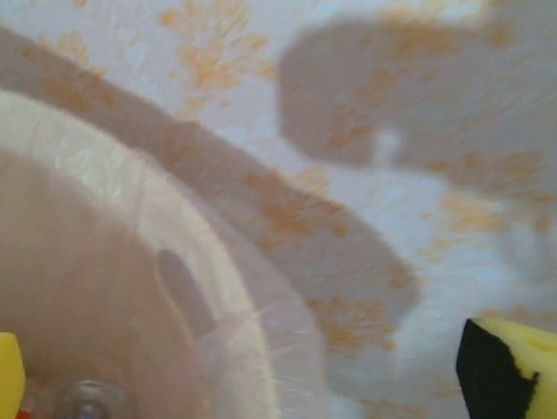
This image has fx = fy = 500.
Turning the image 90 degrees counterclockwise, in which half would the bottle seen at (79, 413) land, top or bottom?
a. bottom
b. top
Answer: a
Would a gripper starting at the left edge of the image have more or less risk of hitting the bottle seen at (79, 413) than one at the right edge?
a. less
b. more
Answer: b
